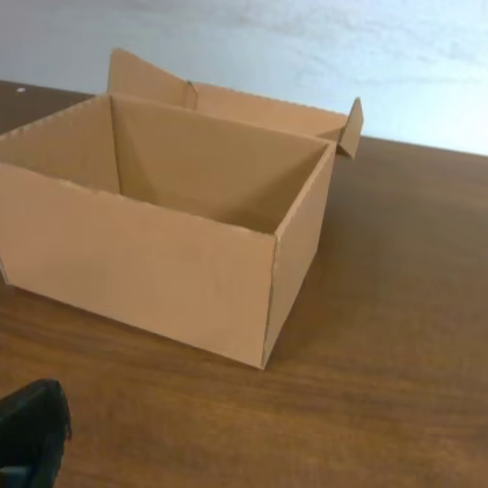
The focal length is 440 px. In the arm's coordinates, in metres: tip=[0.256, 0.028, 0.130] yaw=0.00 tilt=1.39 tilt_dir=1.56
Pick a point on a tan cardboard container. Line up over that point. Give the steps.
Tan cardboard container: pixel (179, 246)
Spot straight below the gripper: below the picture
Offset right in the picture: about -0.051 m
Offset up in the picture: about 0.131 m
Picture right, in the arm's axes = (cos(yaw), sin(yaw)) = (cos(0.00), sin(0.00)) = (1.000, 0.000)
Picture up, in the arm's axes = (-sin(yaw), cos(yaw)) = (0.000, 1.000)
Move = offset right * picture right + offset up * picture up = -0.051 * (1.000, 0.000) + 0.131 * (0.000, 1.000) = (-0.051, 0.131) m
Target = tip + move = (0.256, 0.028) + (-0.051, 0.131) = (0.205, 0.159) m
Length of the move = sqrt((-0.051)^2 + 0.131^2) = 0.141 m
Lined up before the move (within 0.02 m)? 0.141 >= 0.02, so no
